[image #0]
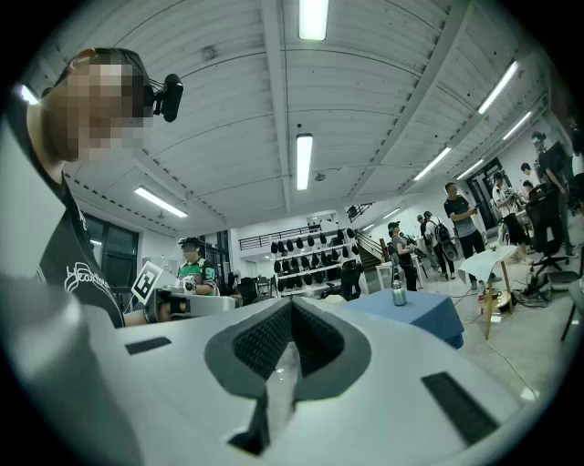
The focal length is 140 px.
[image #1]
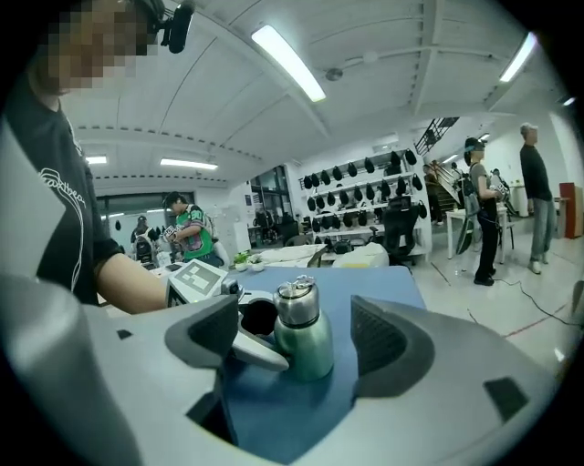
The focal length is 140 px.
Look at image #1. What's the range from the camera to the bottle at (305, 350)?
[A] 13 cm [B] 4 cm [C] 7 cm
A
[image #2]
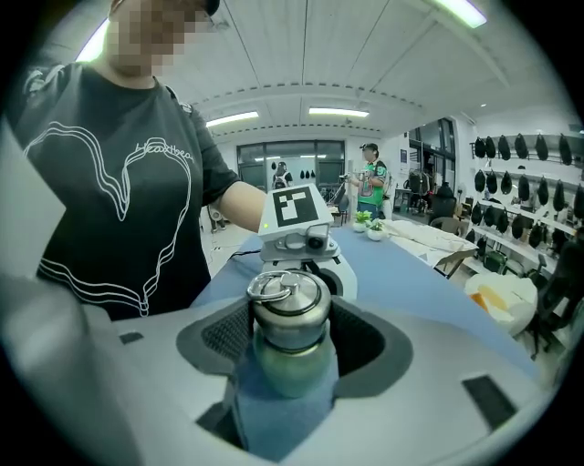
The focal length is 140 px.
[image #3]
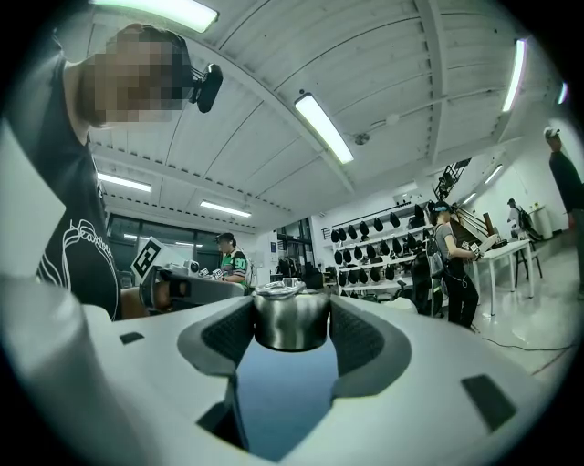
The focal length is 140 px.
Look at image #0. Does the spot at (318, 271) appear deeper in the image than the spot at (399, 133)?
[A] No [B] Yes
B
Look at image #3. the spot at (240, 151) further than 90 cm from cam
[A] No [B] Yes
B
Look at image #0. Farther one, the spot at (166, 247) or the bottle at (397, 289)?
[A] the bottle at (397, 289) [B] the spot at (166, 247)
B
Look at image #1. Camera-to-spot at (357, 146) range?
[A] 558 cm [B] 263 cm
A
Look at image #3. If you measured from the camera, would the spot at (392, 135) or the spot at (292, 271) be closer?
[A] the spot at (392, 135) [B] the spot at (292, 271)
A
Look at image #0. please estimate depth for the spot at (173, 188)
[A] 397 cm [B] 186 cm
B
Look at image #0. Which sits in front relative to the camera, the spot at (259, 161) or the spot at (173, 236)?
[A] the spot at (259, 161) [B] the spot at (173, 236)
A
